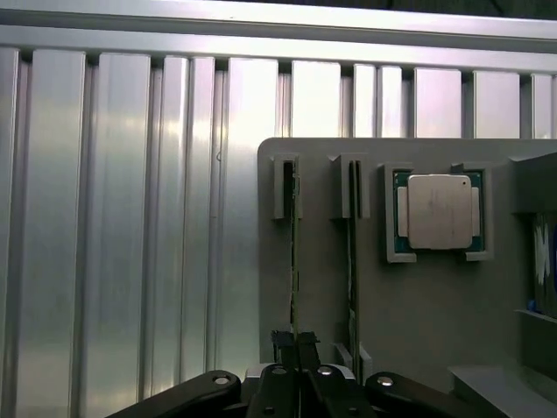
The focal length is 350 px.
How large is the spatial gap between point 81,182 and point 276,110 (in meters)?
0.127

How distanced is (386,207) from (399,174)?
0.021 meters

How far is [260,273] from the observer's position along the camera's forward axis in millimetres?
205

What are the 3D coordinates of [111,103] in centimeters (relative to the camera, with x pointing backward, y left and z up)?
(-21.1, 10.2, 6.5)

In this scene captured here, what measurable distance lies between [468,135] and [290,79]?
0.400 feet

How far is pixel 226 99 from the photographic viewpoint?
0.714ft

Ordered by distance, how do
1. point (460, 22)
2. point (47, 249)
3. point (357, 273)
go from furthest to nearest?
point (460, 22) > point (47, 249) > point (357, 273)

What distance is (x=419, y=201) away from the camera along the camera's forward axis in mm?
197

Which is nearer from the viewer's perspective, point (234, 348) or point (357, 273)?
point (357, 273)

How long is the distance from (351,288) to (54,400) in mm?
187

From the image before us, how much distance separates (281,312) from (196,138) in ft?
0.386

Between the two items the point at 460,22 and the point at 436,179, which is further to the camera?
the point at 460,22

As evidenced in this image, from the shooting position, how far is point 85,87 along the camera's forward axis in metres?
0.211

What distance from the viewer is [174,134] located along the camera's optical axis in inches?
8.39

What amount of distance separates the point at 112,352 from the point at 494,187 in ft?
0.836

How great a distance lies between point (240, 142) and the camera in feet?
0.698

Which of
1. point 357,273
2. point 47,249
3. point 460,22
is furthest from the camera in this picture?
point 460,22

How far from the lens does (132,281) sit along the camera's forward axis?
206 mm

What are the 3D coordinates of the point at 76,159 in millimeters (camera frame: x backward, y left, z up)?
(-208, 122, 30)

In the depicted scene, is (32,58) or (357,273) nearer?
(357,273)

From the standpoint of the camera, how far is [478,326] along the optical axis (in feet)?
0.687

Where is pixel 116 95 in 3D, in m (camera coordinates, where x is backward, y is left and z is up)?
(-0.211, 0.099, 0.070)

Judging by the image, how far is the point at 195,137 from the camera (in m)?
0.213
